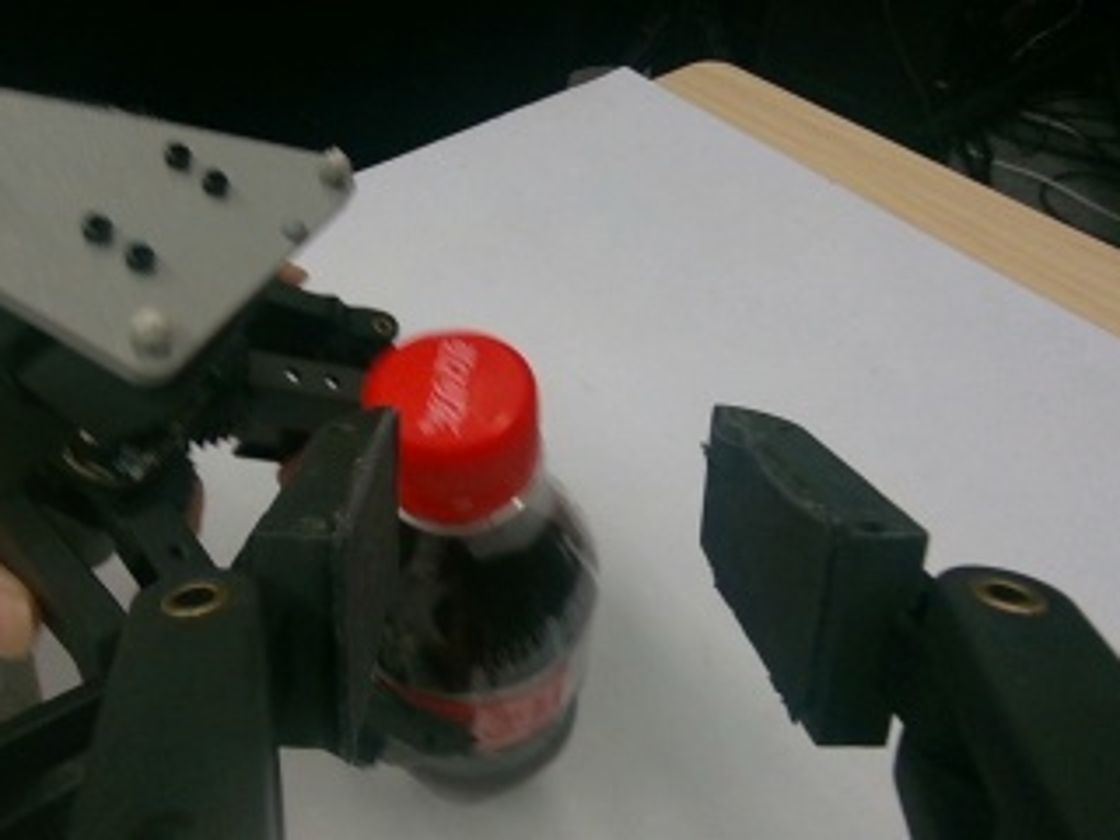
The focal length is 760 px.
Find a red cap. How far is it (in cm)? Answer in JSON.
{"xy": [453, 428], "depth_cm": 13.0}
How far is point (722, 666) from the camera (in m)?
0.273
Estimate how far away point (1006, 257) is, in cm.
42.0
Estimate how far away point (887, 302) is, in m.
0.383
